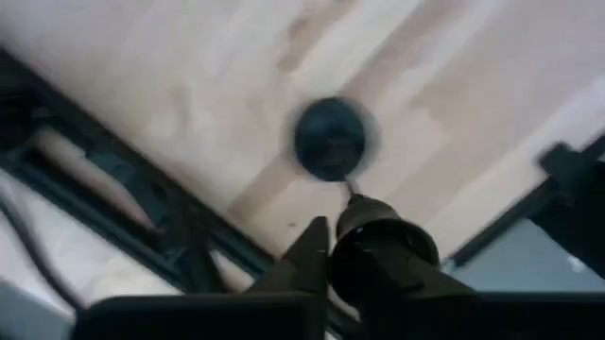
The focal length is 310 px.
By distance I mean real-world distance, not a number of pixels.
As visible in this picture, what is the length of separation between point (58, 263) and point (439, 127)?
380 millimetres

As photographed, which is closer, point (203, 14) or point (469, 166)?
point (203, 14)

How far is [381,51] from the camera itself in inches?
9.20

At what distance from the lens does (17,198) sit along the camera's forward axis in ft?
0.908

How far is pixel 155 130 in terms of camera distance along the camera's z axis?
25.2 centimetres

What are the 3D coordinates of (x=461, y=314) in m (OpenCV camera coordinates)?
(0.020, 0.018, 0.039)

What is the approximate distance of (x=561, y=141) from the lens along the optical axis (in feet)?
0.843

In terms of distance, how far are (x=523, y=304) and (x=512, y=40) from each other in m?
0.265

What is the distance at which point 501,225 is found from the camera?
0.281 meters

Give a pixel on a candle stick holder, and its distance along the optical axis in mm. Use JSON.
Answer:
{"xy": [330, 142], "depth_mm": 246}

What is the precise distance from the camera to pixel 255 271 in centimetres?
27.7

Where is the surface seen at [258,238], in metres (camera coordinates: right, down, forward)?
(-0.043, 0.061, 0.286)

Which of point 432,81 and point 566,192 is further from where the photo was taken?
point 566,192

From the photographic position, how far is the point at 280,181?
0.268m

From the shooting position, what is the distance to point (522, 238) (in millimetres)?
287

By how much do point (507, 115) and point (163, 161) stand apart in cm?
29.0

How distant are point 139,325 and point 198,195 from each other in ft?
0.807
